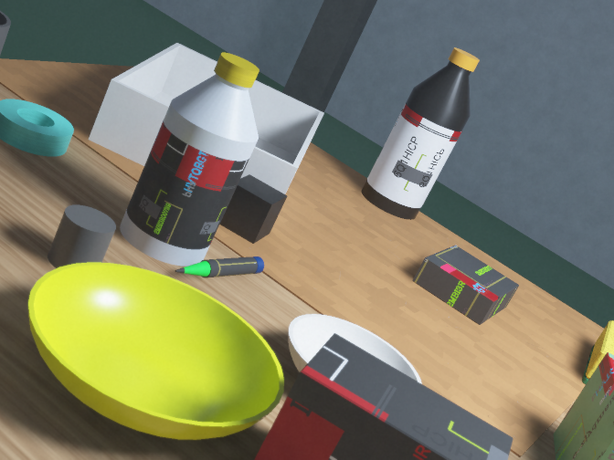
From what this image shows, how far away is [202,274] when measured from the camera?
70.8 centimetres

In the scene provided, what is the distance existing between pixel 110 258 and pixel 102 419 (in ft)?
0.613

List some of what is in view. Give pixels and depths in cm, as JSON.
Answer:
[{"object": "cylinder", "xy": [81, 236], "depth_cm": 62.3}, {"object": "bottle", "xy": [194, 166], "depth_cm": 68.3}, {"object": "bowl", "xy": [153, 351], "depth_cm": 58.7}]

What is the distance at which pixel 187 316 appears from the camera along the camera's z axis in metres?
0.610

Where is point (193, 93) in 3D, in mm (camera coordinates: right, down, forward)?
(-81, -98, 688)

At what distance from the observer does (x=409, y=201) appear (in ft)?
3.436

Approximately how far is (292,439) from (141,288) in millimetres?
158

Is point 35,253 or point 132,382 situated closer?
point 132,382

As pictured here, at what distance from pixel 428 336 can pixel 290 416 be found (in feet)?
1.044

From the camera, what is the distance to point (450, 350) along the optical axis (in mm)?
793

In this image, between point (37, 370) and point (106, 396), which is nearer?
point (106, 396)

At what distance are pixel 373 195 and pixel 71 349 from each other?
1.824 feet

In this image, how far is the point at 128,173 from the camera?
32.60 inches

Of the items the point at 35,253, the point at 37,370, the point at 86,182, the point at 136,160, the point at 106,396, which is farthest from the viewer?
the point at 136,160

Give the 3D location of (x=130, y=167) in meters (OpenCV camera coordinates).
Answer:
(-0.155, -0.055, 0.843)

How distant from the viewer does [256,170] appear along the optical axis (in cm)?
84.9

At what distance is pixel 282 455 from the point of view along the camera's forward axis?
0.507 metres

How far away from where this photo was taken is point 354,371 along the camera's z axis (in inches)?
20.40
